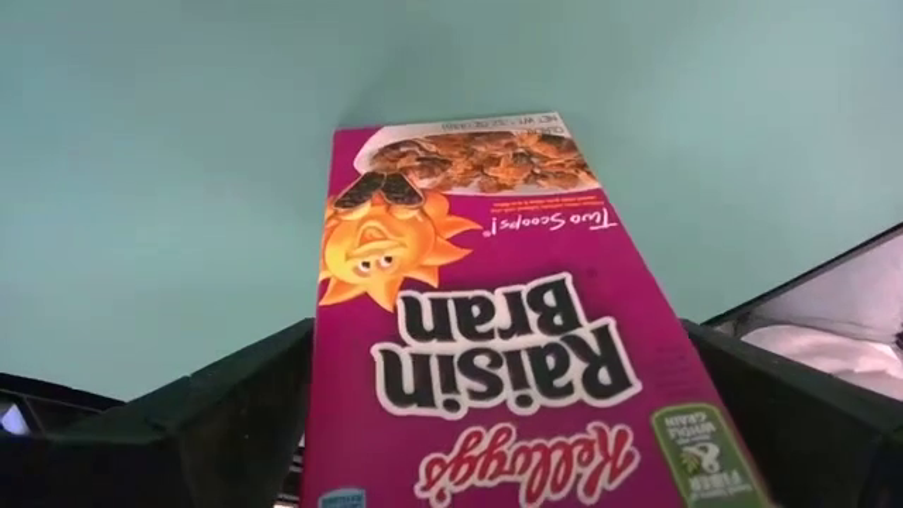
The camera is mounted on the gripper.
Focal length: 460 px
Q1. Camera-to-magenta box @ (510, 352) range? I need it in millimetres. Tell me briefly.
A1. I'd estimate 80mm.

